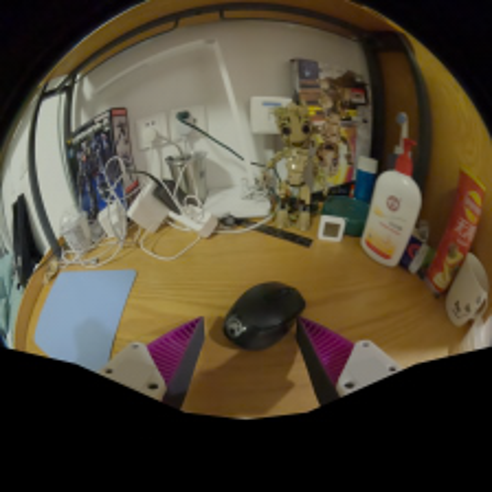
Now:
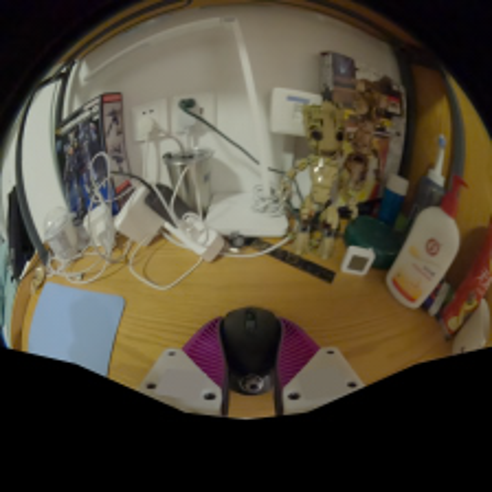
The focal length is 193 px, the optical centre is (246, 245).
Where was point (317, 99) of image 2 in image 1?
[287, 102]
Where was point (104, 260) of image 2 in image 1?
[117, 245]
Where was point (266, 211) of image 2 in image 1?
[253, 198]
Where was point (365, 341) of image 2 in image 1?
[342, 290]
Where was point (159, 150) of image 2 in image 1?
[161, 155]
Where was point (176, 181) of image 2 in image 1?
[177, 176]
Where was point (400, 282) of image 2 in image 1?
[373, 242]
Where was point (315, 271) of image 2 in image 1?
[294, 239]
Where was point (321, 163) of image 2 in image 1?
[294, 153]
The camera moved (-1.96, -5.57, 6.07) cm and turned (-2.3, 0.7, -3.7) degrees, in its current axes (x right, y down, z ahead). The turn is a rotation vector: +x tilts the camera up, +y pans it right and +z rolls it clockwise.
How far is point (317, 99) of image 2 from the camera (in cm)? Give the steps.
Match in image 1: (287, 102)
Lens distortion: too large to triangulate
Depth ≈ 24.3 cm
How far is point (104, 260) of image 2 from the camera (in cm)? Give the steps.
Match in image 1: (117, 245)
Lens distortion: too large to triangulate
Depth ≈ 28.2 cm
